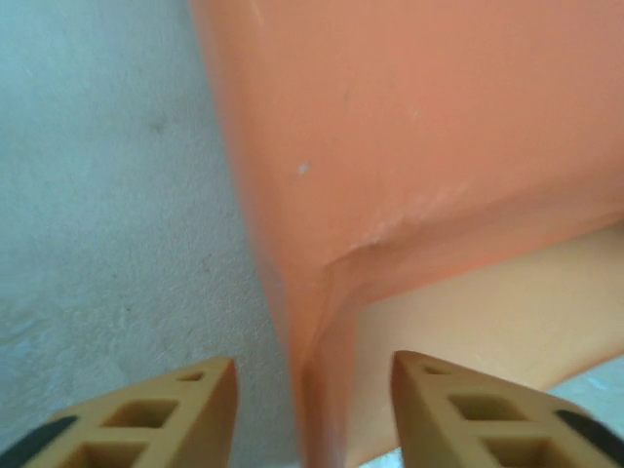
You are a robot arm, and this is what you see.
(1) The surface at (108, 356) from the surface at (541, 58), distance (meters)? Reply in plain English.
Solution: Around 0.184 m.
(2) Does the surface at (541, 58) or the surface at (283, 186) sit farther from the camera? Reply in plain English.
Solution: My answer is the surface at (541, 58).
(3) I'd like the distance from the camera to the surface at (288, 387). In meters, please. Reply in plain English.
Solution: Roughly 0.117 m.
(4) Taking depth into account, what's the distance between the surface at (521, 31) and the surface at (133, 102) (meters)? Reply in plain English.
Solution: The distance is about 0.145 m.
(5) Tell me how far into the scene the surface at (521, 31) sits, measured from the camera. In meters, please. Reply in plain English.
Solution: Looks like 0.144 m.
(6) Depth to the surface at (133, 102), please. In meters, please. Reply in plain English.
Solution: That's 0.122 m.
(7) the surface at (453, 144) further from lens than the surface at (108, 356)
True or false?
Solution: true
